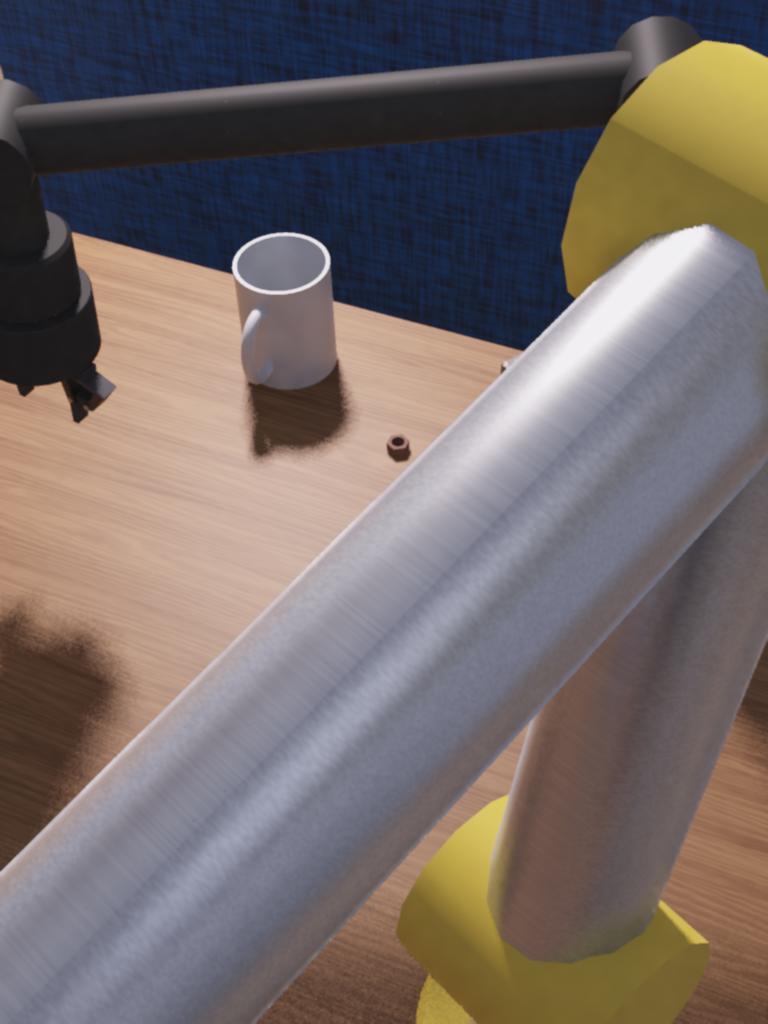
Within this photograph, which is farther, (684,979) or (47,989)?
(684,979)

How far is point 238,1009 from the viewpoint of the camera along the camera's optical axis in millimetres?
425

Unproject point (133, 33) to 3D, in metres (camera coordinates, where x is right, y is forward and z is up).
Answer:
(-0.274, 1.664, 0.523)

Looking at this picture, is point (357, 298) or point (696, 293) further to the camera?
point (357, 298)

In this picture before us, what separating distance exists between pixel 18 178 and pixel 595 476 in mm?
572

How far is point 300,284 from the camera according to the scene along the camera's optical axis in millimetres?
1282

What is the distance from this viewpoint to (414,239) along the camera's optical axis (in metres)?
1.70

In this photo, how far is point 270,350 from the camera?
124.1 cm

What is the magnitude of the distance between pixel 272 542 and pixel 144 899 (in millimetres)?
748

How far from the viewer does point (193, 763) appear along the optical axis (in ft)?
1.41

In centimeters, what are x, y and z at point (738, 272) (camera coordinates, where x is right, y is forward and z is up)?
(11.3, 48.5, 7.6)

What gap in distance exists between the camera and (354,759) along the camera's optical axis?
1.409 feet

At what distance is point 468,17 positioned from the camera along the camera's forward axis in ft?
4.83

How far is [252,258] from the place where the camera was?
1250mm

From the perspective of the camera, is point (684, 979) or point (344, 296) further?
point (344, 296)

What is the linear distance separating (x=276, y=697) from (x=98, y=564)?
0.73 m

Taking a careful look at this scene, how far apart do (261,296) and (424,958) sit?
592 millimetres

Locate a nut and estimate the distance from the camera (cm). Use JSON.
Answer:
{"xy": [398, 441], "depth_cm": 122.0}
